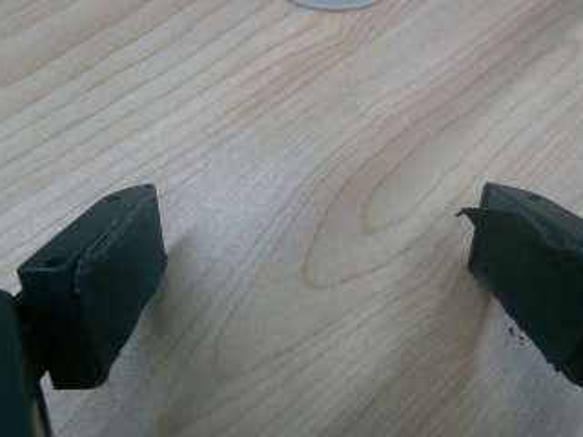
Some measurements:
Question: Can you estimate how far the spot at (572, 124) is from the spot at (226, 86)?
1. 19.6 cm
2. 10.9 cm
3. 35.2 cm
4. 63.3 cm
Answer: 2

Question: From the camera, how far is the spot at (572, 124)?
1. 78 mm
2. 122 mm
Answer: 2

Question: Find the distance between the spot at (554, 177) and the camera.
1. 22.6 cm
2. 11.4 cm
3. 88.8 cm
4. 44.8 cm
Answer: 2

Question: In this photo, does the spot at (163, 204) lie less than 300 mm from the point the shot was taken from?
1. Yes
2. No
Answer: 1

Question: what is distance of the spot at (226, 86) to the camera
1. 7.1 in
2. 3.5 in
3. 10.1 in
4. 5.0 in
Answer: 4

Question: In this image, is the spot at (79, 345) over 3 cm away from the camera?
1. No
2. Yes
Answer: 2

